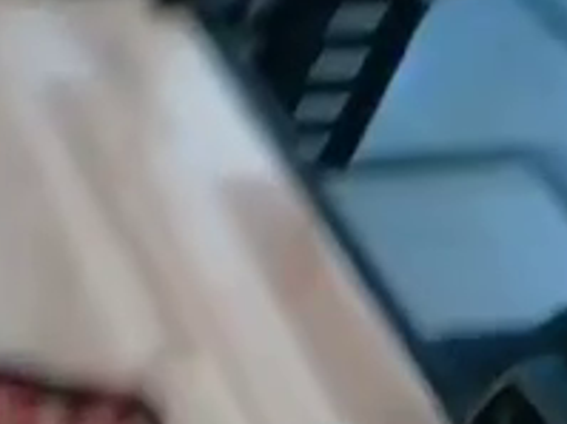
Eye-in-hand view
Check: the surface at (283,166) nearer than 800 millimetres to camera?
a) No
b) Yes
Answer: b
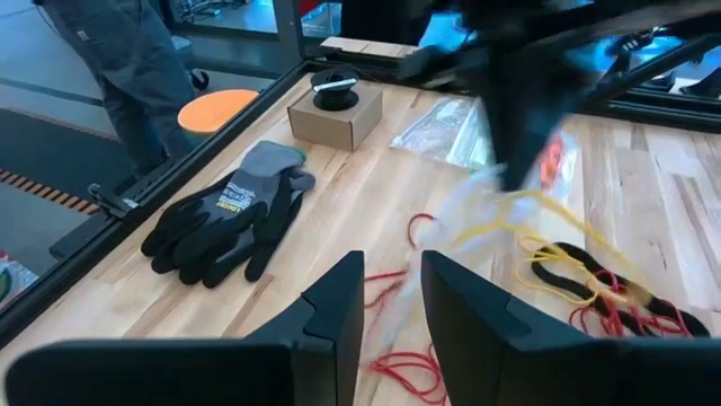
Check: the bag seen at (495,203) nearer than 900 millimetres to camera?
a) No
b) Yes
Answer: b
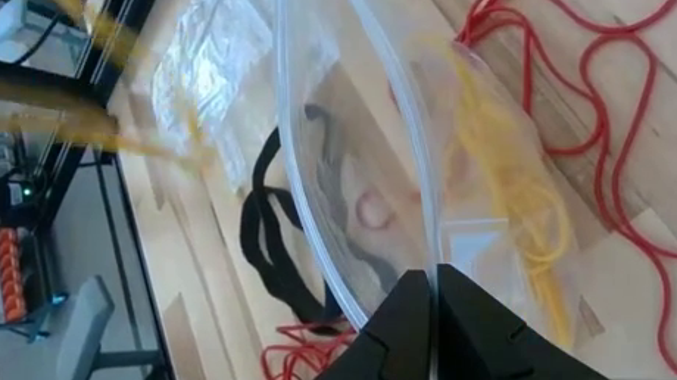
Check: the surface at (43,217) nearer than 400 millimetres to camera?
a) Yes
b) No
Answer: b
